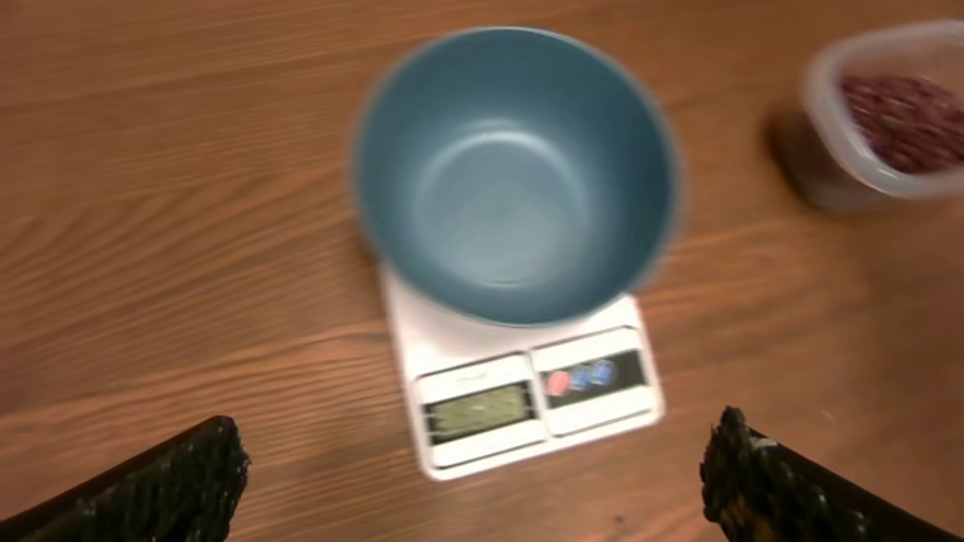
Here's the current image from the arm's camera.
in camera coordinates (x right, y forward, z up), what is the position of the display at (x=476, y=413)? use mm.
(-4, 292, -84)

